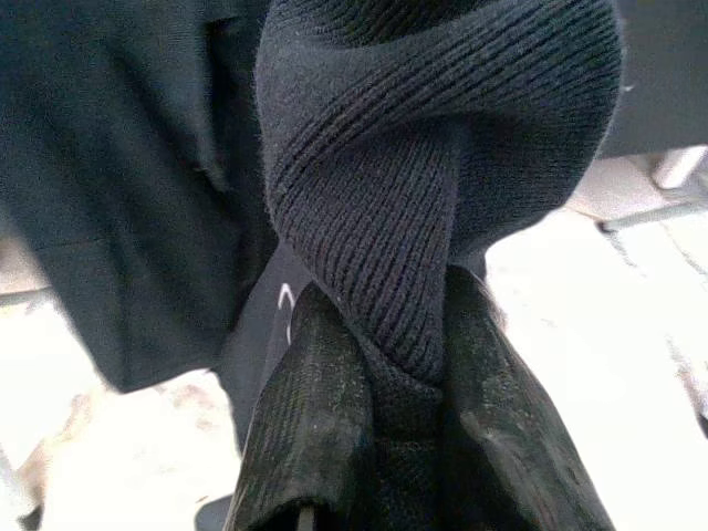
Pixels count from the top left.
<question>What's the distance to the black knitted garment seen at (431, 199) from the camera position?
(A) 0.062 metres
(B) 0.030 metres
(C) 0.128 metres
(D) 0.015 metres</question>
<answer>(A) 0.062 metres</answer>
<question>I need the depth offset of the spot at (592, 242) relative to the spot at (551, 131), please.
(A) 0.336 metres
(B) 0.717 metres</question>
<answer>(B) 0.717 metres</answer>
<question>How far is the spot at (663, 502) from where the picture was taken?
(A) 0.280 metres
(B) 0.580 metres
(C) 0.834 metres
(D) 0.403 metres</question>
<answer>(B) 0.580 metres</answer>
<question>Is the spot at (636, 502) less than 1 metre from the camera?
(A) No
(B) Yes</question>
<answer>(B) Yes</answer>
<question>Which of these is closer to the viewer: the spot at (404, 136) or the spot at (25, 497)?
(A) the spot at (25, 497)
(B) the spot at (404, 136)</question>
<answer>(B) the spot at (404, 136)</answer>
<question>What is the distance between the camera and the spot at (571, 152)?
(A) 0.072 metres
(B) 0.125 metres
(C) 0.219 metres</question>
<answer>(A) 0.072 metres</answer>
